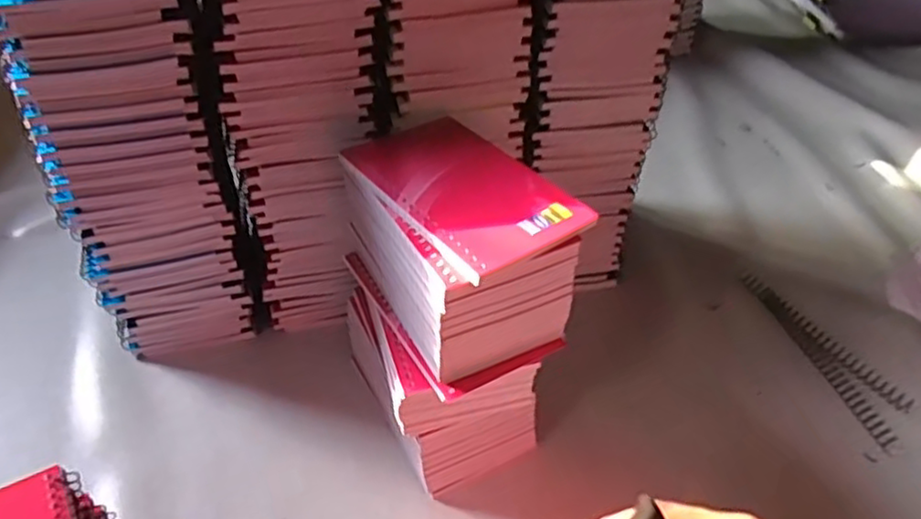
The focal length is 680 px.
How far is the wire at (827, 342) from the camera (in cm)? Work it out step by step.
Edge pixels: (740, 277), (909, 410)
Actual size ≈ 17.0 cm
Size in pixels = √((909 - 740)² + (410 - 277)²) = 215 px
Distance from the camera = focal length · actual size / size in pixels = 680 · 17.0 / 215 = 53.8 cm
